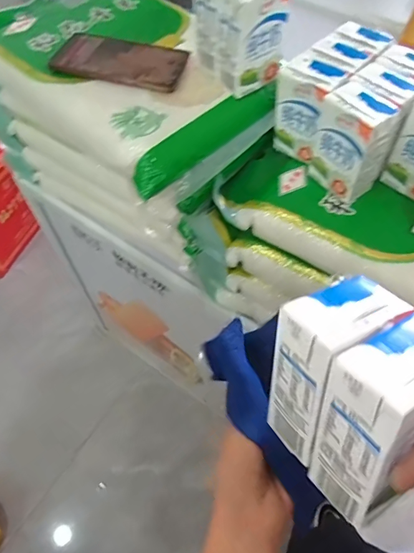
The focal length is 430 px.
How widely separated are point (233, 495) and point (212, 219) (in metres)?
0.361

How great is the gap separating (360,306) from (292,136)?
33.7cm

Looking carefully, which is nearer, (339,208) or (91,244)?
(339,208)

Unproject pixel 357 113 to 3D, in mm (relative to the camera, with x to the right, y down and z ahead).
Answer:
(144, -156, 410)

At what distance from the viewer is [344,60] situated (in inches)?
18.32

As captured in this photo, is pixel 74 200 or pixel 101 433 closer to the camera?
pixel 74 200

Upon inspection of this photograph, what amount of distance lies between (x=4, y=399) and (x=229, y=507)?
4.806 ft

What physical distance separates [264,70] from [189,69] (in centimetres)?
9.4

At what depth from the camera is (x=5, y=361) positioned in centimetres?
156.3

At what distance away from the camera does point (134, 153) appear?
462 millimetres

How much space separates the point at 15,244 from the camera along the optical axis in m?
1.598

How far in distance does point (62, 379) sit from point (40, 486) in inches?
14.56

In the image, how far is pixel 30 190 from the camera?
2.749ft

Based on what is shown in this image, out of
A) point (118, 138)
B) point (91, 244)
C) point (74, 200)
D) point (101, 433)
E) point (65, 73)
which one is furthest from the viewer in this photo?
point (101, 433)

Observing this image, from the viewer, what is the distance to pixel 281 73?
1.532 feet

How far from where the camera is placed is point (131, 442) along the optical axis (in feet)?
4.911

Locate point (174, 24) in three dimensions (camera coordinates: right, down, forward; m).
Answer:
(-0.046, -0.360, 0.611)

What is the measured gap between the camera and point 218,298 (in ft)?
2.201

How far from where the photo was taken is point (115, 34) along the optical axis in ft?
1.993

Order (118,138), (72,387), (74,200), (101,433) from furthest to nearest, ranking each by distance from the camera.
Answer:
(72,387), (101,433), (74,200), (118,138)

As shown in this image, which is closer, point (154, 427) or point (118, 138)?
point (118, 138)

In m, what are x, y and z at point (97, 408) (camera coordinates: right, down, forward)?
(-0.424, 0.511, 1.662)

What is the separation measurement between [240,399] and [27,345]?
4.918ft
